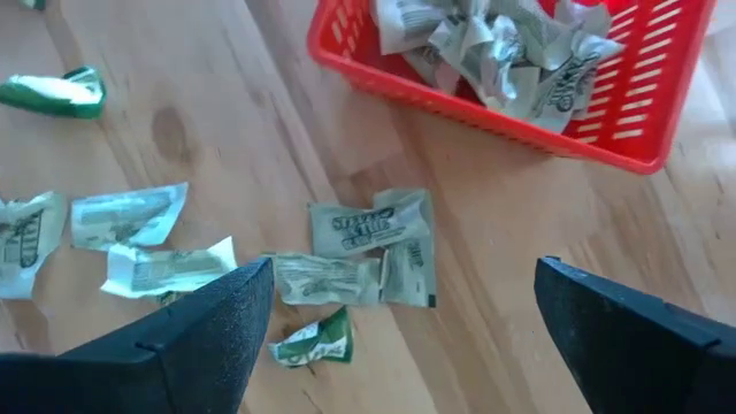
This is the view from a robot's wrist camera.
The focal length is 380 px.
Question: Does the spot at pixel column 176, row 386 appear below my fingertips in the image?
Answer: Yes

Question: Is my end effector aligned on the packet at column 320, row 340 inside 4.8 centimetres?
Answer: No

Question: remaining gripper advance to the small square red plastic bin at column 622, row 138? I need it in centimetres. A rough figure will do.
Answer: 8 centimetres

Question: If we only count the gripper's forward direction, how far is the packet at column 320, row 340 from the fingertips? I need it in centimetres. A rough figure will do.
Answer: 6 centimetres

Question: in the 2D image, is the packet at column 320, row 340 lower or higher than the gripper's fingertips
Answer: Lower

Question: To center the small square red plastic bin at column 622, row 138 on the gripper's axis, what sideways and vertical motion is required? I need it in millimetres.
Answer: 103 millimetres to the right / 26 millimetres up

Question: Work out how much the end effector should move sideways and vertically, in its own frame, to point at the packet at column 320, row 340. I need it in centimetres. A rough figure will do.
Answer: 4 centimetres to the left / 8 centimetres down

